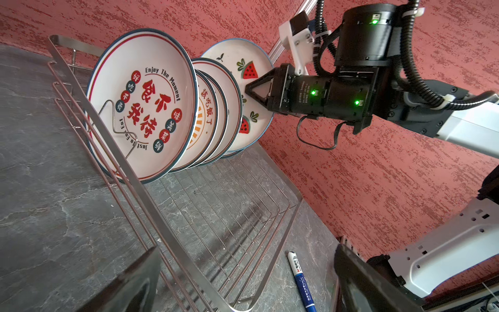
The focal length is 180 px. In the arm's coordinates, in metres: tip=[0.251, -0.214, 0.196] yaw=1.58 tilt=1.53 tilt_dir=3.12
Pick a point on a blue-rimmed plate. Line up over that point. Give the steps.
Blue-rimmed plate: at (238, 53)
Going straight down, the gripper lands: below the image
Offset right in the image ≈ -0.061 m
Offset up in the image ≈ 0.338 m
Image right, in the arm's axes = (cos(yaw), sin(yaw)) = (cos(1.58), sin(1.58)) = (-0.009, 1.000)
Image up, in the arm's axes = (-sin(yaw), cos(yaw)) = (-1.000, -0.009)
Move = offset right · image right + offset up · image up = -0.061 · (-0.009, 1.000) + 0.338 · (-1.000, -0.009) = (-0.337, -0.064) m
Goal = tip + move = (0.251, -0.214) + (-0.337, -0.064) = (-0.086, -0.278) m
Length of the move = √((-0.337)² + (-0.064)²) = 0.343 m
Lined up before moving (within 0.02 m)? 0.343 ≥ 0.02, so no
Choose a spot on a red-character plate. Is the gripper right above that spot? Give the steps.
Red-character plate: at (143, 75)
Going straight down, the gripper lands: below the image
Offset right in the image ≈ -0.157 m
Offset up in the image ≈ 0.225 m
Image right, in the arm's axes = (cos(yaw), sin(yaw)) = (cos(1.58), sin(1.58)) = (-0.009, 1.000)
Image up, in the arm's axes = (-sin(yaw), cos(yaw)) = (-1.000, -0.009)
Move = offset right · image right + offset up · image up = -0.157 · (-0.009, 1.000) + 0.225 · (-1.000, -0.009) = (-0.224, -0.159) m
Goal = tip + move = (0.251, -0.214) + (-0.224, -0.159) = (0.027, -0.373) m
Length of the move = √((-0.224)² + (-0.159)²) = 0.275 m
Lined up (within 0.02 m)? 0.275 ≥ 0.02, so no
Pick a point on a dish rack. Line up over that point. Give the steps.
Dish rack: at (217, 218)
Going straight down, the gripper lands: below the image
Offset right in the image ≈ 0.066 m
Offset up in the image ≈ 0.193 m
Image right, in the arm's axes = (cos(yaw), sin(yaw)) = (cos(1.58), sin(1.58)) = (-0.009, 1.000)
Image up, in the arm's axes = (-sin(yaw), cos(yaw)) = (-1.000, -0.009)
Move = offset right · image right + offset up · image up = 0.066 · (-0.009, 1.000) + 0.193 · (-1.000, -0.009) = (-0.194, 0.064) m
Goal = tip + move = (0.251, -0.214) + (-0.194, 0.064) = (0.057, -0.150) m
Length of the move = √((-0.194)² + 0.064²) = 0.204 m
Lined up before moving (within 0.02 m)? 0.204 ≥ 0.02, so no
